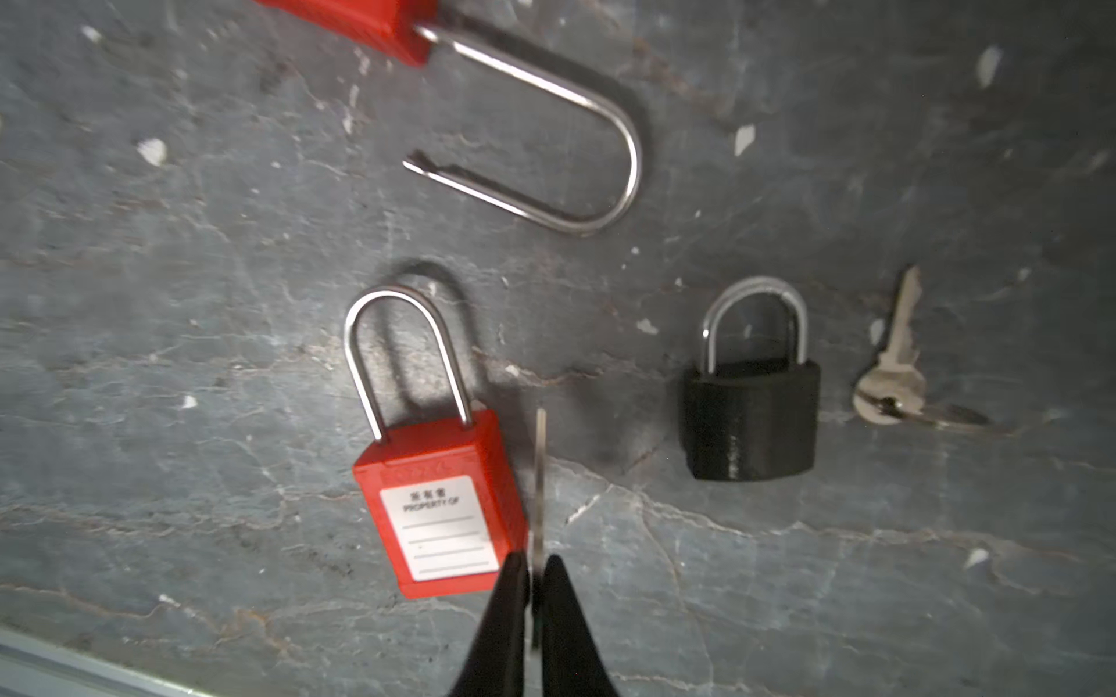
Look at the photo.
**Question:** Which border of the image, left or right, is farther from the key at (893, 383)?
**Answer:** left

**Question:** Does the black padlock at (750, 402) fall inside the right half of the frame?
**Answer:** yes

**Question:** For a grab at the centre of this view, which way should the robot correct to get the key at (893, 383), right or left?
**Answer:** right

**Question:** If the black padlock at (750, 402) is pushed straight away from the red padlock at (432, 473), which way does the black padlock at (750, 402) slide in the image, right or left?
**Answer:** right

